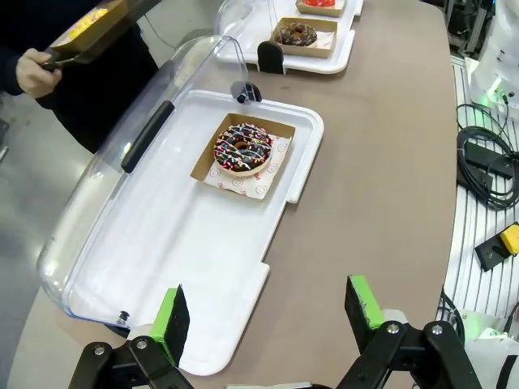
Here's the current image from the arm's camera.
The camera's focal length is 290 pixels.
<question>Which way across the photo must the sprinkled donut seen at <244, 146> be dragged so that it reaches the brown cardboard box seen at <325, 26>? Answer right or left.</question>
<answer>Right.</answer>
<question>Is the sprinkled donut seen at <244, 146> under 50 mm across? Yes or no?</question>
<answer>No.</answer>
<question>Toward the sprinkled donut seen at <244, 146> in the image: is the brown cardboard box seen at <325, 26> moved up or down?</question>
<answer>Down.</answer>
